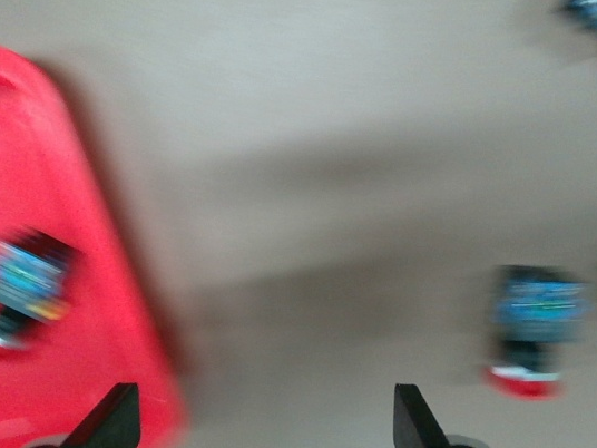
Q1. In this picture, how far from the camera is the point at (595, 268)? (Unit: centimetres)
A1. 27.1 cm

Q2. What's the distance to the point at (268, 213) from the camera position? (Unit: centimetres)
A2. 26.7 cm

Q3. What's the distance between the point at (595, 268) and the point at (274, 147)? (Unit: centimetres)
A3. 21.5 cm

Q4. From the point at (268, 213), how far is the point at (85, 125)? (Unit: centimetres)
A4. 12.1 cm

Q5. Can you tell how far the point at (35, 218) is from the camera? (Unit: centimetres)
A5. 26.8 cm

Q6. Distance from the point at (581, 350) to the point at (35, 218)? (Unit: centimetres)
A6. 36.7 cm

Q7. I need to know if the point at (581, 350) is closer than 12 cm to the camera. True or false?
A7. false

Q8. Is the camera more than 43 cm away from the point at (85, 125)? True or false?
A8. false

